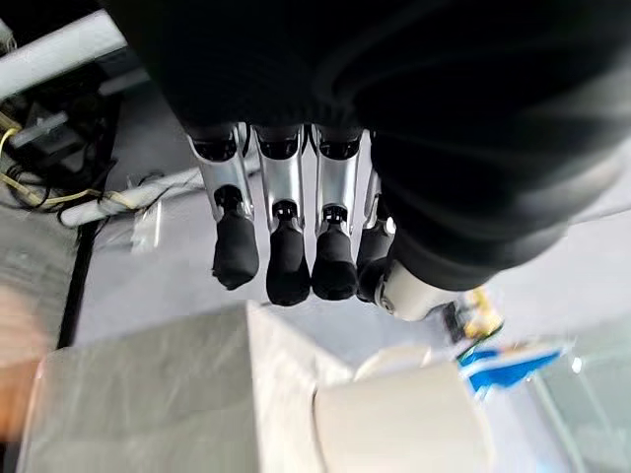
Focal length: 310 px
Looking through the camera, the spot at pixel column 224, row 274 is about 4.9 inches away.
The camera's distance to the spot at pixel column 318, row 325 comes out to 27.4 inches.
Given the spot at pixel column 172, row 214 and the spot at pixel column 329, row 167, the farther one from the lens is the spot at pixel column 172, row 214.
The picture puts the spot at pixel column 392, row 306 at a depth of 4.5 inches.
Judging by eye, the spot at pixel column 562, row 397 is 21.8 inches from the camera.
The direct distance between the spot at pixel column 224, row 274 and the spot at pixel column 392, row 306 works out to 2.7 inches.
